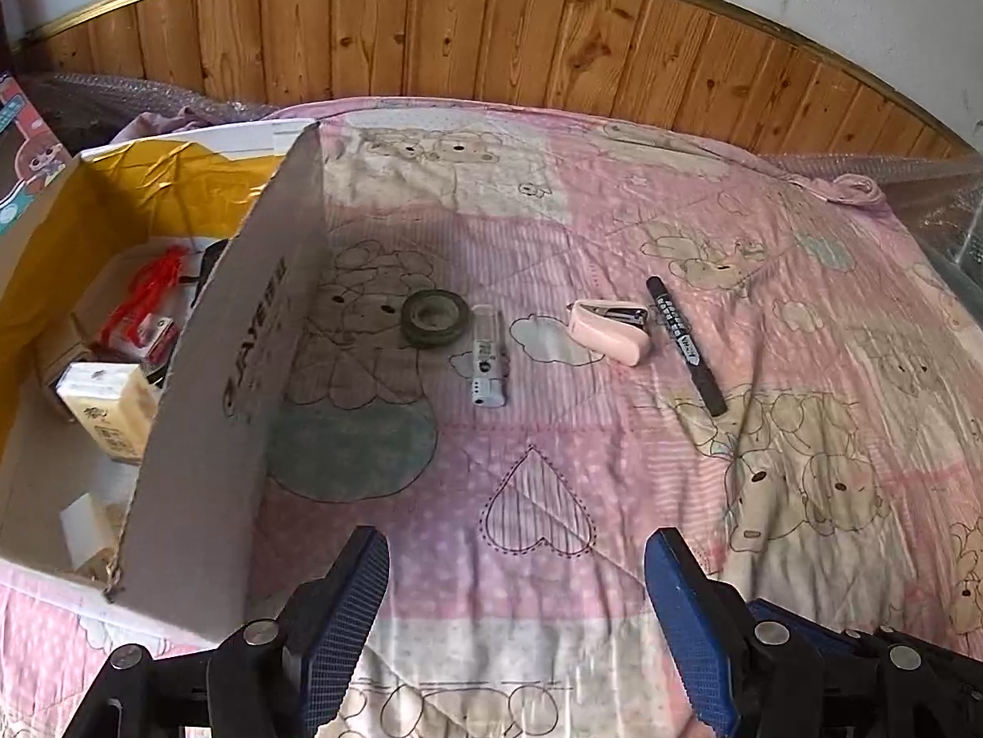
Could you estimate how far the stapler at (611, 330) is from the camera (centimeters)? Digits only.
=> 33
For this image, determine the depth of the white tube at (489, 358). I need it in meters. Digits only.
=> 0.32
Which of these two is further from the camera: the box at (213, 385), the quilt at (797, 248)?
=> quilt
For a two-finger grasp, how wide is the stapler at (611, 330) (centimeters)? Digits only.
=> 6
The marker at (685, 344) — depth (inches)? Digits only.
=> 14
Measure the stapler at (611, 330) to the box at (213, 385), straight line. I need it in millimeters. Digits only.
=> 250
